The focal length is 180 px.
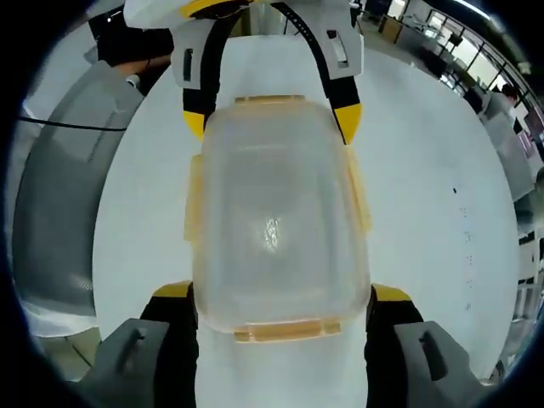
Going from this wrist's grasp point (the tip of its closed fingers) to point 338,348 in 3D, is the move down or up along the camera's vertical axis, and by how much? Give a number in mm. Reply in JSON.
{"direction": "down", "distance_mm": 90}

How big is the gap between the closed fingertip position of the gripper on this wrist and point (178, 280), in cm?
11.8

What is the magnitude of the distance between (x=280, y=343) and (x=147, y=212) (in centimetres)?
20.7

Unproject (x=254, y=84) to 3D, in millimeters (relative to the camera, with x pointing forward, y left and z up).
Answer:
(245, 40, 201)

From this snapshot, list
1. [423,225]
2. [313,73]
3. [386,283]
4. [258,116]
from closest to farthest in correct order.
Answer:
[258,116] → [386,283] → [423,225] → [313,73]

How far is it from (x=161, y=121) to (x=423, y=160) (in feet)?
1.391

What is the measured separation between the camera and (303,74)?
258 mm

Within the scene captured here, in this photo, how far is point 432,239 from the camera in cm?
17.0

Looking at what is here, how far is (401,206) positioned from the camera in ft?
0.601

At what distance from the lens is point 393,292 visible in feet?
0.258

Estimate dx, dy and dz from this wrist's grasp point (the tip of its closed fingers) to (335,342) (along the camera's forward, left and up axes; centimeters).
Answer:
(0.9, -4.6, -8.0)

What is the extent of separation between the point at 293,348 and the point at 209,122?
21.8 cm

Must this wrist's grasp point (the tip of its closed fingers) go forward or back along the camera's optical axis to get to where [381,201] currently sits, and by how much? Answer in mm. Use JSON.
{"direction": "forward", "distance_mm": 56}

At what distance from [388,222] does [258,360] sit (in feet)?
0.666

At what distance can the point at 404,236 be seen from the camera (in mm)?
171

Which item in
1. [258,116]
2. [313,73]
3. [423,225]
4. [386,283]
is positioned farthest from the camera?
[313,73]

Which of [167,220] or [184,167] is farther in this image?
[184,167]

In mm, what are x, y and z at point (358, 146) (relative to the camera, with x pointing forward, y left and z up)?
(207, -103, 78)

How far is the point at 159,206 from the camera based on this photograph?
178mm

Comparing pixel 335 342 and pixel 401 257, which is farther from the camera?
pixel 401 257

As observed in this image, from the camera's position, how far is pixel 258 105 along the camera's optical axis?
130 mm

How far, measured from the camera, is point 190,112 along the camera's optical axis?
0.116 metres

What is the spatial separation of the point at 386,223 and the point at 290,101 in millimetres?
160

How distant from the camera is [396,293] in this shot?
77 mm

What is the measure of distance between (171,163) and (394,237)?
0.284m

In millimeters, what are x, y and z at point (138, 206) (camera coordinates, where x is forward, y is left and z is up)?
(178, 178, 1)

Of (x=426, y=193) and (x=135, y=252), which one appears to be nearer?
(x=135, y=252)
